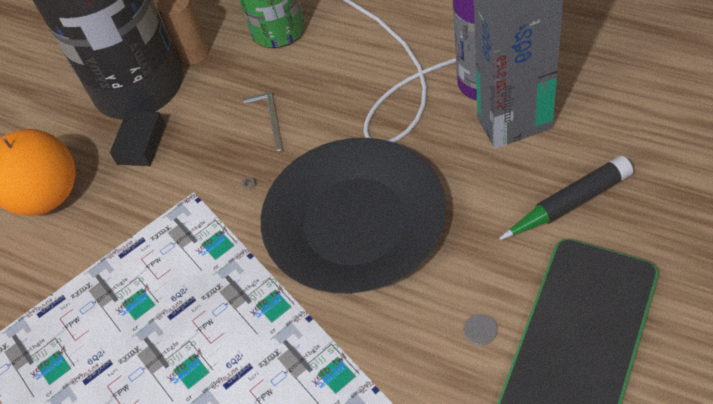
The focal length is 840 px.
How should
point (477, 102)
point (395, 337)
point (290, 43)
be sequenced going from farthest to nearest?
point (290, 43) > point (477, 102) > point (395, 337)

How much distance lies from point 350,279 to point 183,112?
0.808ft

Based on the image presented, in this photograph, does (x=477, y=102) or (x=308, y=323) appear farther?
(x=477, y=102)

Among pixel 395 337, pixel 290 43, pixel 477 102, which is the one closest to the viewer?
pixel 395 337

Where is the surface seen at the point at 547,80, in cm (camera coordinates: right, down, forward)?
(14.6, -9.2, 63.9)

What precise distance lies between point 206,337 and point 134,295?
7.4 cm

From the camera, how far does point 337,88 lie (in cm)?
74.8

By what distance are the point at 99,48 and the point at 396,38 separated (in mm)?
262

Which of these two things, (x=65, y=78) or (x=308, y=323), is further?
(x=65, y=78)

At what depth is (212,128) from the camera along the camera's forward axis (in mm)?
742

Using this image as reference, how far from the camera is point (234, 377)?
60.2 centimetres

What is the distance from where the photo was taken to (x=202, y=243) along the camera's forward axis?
2.207ft

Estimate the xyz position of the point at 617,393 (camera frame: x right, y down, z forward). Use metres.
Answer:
(0.171, 0.125, 0.549)

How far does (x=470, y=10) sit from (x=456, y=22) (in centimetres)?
2.6

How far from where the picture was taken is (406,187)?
2.185ft

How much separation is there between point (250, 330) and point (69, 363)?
139mm

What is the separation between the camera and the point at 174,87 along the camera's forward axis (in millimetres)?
767

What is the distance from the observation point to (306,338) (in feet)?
2.008

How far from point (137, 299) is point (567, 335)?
0.324 meters

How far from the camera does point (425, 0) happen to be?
2.617ft

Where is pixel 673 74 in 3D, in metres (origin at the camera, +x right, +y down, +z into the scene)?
(0.267, -0.107, 0.705)

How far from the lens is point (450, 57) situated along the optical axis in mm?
751

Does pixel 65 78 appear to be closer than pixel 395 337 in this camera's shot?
No
